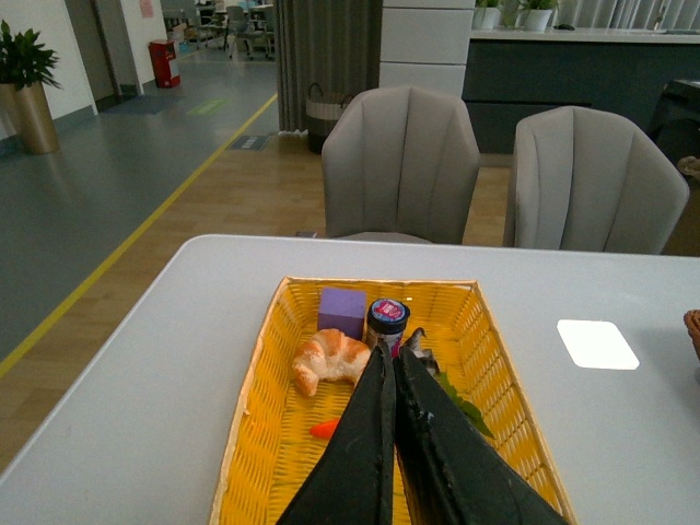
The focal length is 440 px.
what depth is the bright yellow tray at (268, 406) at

0.460 meters

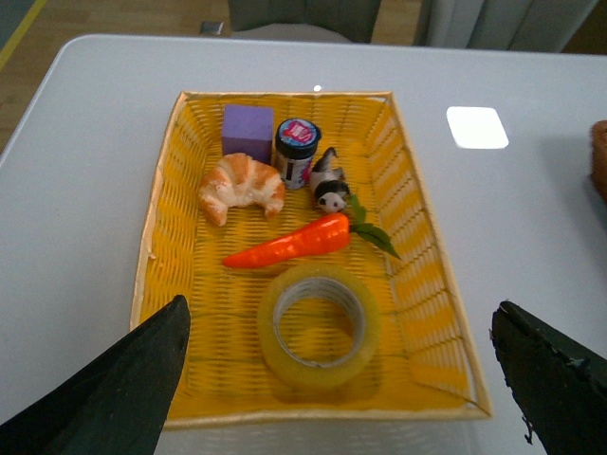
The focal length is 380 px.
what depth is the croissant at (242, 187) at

0.418 meters

